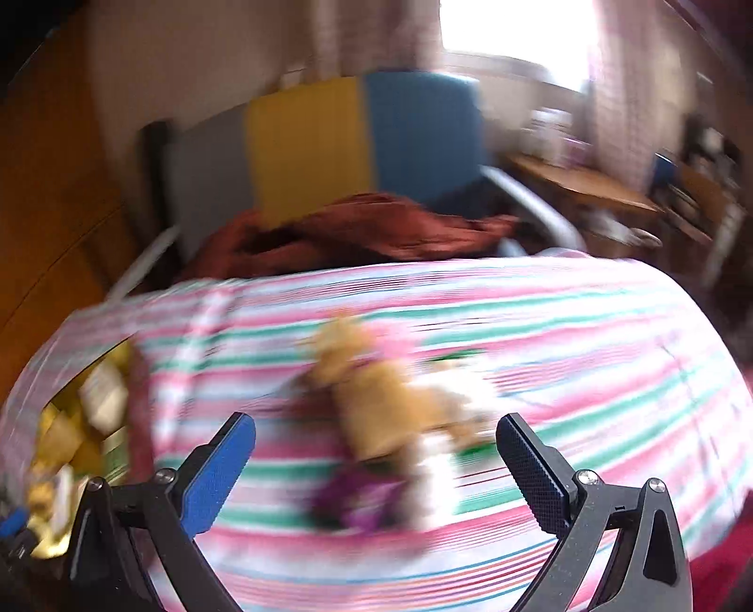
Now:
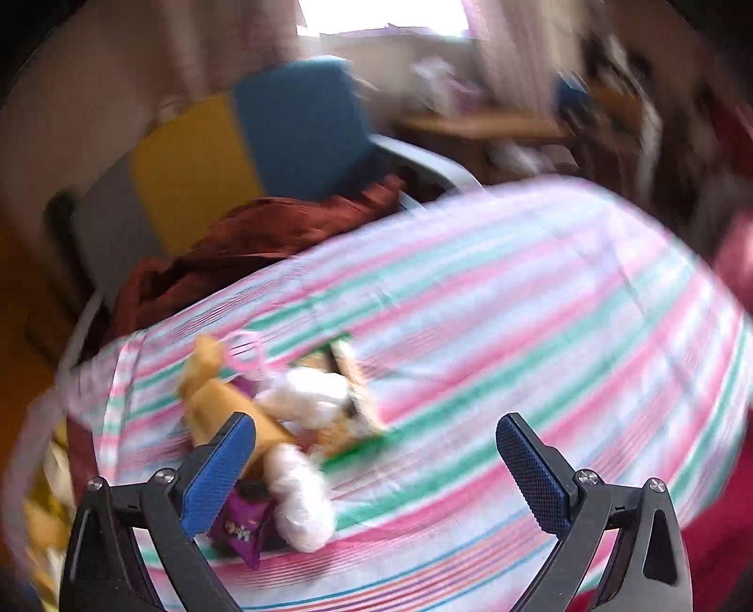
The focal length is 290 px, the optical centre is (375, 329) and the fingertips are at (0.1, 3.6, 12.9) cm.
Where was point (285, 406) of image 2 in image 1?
[433, 400]
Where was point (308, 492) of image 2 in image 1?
[440, 478]
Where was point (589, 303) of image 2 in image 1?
[654, 378]
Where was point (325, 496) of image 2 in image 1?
[453, 483]
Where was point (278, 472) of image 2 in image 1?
[415, 458]
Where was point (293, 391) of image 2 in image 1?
[443, 389]
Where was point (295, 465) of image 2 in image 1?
[432, 453]
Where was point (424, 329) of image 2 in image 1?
[536, 363]
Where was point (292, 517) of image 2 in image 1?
[419, 498]
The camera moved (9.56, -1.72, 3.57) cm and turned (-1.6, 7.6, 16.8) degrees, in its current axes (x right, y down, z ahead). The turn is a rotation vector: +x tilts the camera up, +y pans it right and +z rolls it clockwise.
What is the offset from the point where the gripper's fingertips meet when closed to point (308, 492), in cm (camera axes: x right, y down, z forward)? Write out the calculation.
In image 1: (440, 478)
Lens distortion: too large to triangulate
Depth ~ 16.0 cm
Right of the camera ~ -4.2 cm
Down from the camera ~ 10.4 cm
From the fingertips = (right, down, depth) - fingertips = (-4.2, 10.4, 16.0) - (0.1, 3.6, 12.9) = (-4.3, 6.8, 3.1) cm
Would closing now pinch that exact spot? no
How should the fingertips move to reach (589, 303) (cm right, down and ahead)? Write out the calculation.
In image 1: (654, 378)
Lens distortion: too large to triangulate
Depth ~ 23.6 cm
Right of the camera ~ 21.9 cm
Down from the camera ~ -2.7 cm
From the fingertips = (right, down, depth) - fingertips = (21.9, -2.7, 23.6) - (0.1, 3.6, 12.9) = (21.8, -6.3, 10.7) cm
Would closing now pinch that exact spot? no
